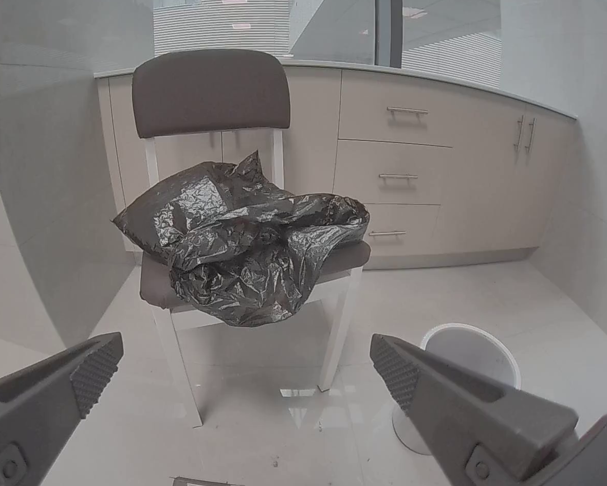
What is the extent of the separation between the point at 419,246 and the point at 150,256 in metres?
1.03

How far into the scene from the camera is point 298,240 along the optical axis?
38.4 cm

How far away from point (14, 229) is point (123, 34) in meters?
0.85

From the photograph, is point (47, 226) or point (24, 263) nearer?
point (24, 263)

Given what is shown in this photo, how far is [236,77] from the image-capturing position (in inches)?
21.31

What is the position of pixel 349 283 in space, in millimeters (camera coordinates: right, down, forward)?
(85, 73, 497)

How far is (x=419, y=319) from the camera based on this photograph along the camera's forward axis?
0.95 meters

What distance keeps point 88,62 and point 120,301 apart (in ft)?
2.76

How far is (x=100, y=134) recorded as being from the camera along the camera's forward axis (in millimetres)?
660

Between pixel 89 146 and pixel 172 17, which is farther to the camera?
pixel 172 17

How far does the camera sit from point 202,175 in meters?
0.45

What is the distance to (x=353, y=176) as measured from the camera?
2.982 ft

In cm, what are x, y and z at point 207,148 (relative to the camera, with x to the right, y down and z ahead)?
(-30.0, -30.4, 77.7)

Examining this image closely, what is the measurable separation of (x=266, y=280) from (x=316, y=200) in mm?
166

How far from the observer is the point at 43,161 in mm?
420

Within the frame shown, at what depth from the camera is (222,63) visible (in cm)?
51.4

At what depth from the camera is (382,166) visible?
35.68 inches

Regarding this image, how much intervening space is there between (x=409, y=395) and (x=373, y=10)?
1.59 m

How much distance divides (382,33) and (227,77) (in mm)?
1016

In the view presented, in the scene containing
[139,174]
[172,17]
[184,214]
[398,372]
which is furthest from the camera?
[172,17]

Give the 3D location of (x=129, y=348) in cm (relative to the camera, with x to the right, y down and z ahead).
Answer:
(-50.9, 34.2, 67.8)

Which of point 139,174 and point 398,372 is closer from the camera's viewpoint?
point 398,372

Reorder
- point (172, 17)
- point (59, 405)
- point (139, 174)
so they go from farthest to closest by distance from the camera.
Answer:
point (172, 17)
point (139, 174)
point (59, 405)
